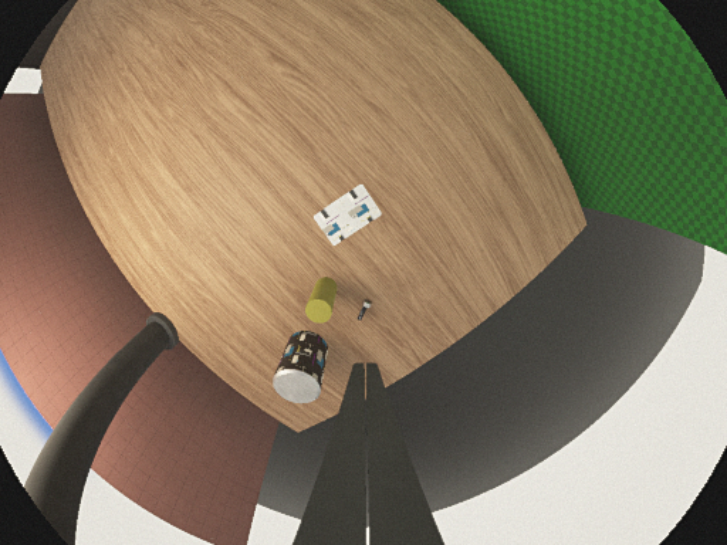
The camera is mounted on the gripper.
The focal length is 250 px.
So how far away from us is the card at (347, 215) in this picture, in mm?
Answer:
I'd estimate 354 mm.
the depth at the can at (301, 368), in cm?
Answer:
I'd estimate 32.9 cm.
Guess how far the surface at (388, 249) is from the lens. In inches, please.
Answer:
That's 14.7 in.
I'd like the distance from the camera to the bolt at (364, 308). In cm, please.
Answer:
The bolt at (364, 308) sits about 39.6 cm away.
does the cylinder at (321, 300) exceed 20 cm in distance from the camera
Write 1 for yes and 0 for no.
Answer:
1
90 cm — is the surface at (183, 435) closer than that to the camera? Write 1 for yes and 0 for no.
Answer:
1
